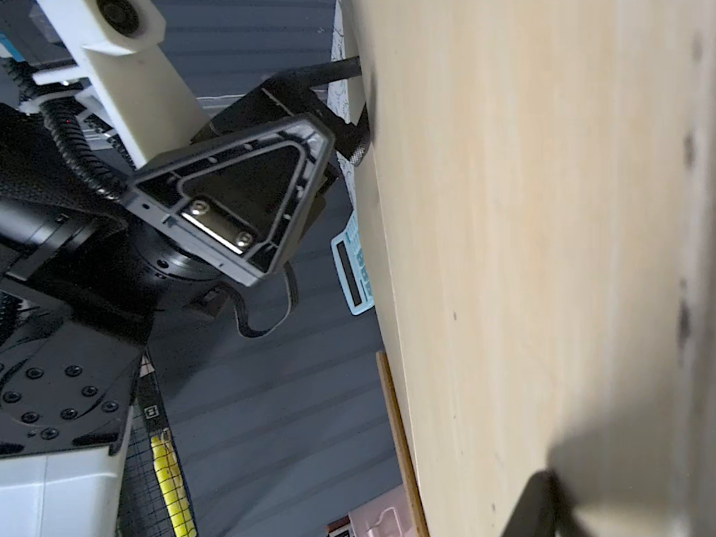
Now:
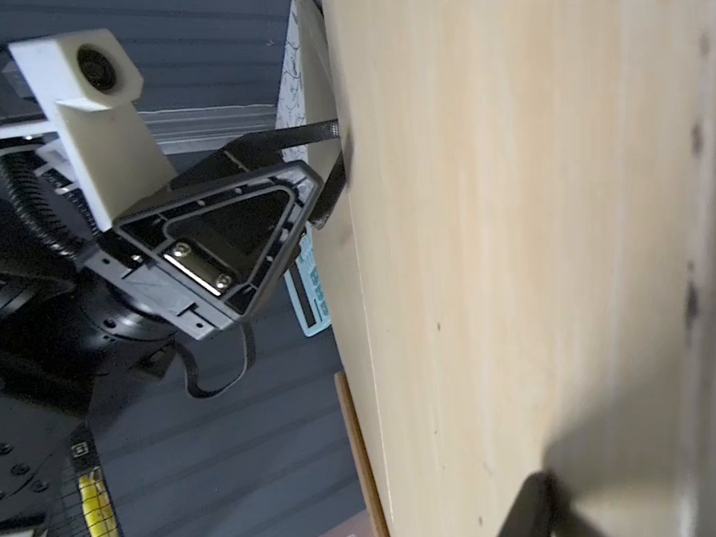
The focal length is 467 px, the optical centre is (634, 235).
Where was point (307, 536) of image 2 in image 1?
[351, 505]
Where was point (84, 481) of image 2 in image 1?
[156, 440]
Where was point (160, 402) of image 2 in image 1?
[225, 370]
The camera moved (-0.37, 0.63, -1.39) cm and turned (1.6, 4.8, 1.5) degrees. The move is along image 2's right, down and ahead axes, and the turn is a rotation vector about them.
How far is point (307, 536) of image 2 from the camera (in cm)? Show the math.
Match in image 1: (351, 505)
Lens distortion: small, but non-square pixels can throw off triangulation
Depth by eye ≈ 71.2 cm
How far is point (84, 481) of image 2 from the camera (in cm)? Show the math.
Match in image 1: (156, 440)
Lens distortion: small, but non-square pixels can throw off triangulation
Depth by eye ≈ 54.9 cm
